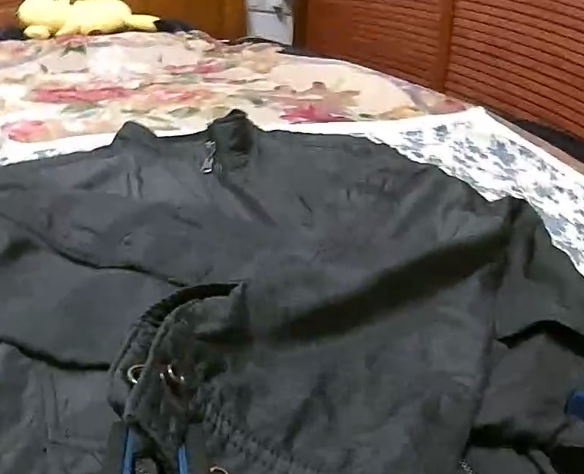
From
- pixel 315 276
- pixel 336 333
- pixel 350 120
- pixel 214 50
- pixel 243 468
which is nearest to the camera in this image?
pixel 243 468

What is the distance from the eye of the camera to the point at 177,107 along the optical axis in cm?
75.3

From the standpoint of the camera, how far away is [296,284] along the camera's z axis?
0.253 meters

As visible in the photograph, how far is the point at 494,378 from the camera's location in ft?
0.732

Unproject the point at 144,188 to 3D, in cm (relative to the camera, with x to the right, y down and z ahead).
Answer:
(-12.6, -4.4, 39.8)

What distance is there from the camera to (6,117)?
654 mm

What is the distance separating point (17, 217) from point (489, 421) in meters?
0.330

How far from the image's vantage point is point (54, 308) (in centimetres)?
23.5

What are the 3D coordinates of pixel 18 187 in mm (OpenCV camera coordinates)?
(-230, -51, 358)

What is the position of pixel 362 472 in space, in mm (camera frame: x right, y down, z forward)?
(30, 83, 158)

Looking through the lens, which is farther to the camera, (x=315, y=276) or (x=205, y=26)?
(x=205, y=26)

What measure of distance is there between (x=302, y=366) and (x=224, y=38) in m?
1.790

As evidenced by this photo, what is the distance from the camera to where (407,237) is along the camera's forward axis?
366mm

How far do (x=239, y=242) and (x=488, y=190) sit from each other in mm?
391

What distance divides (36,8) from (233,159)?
124.5 cm

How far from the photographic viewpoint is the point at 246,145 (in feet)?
1.667

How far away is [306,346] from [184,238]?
0.141 m

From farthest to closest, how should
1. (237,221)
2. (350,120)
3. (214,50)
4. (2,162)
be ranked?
(214,50), (350,120), (2,162), (237,221)

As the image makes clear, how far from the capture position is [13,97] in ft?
2.621

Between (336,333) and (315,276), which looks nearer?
(336,333)

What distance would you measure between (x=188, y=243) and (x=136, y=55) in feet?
3.704

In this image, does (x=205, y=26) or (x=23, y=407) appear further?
(x=205, y=26)

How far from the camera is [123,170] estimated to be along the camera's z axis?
0.427m
